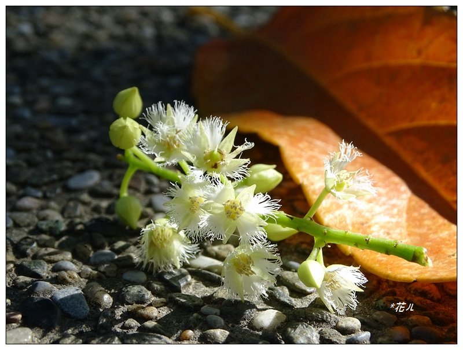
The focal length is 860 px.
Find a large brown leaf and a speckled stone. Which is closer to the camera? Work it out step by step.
Large brown leaf: pixel (353, 85), depth ~ 25.4 cm
Speckled stone: pixel (268, 320), depth ~ 18.7 cm
Comparison: 18.7 < 25.4
Closer to the camera: speckled stone
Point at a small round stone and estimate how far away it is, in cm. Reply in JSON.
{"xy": [84, 180], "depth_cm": 23.9}
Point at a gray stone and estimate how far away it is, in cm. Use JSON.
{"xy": [72, 302], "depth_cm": 18.9}
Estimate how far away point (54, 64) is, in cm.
29.9
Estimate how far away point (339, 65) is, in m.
0.260
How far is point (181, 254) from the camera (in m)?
0.201
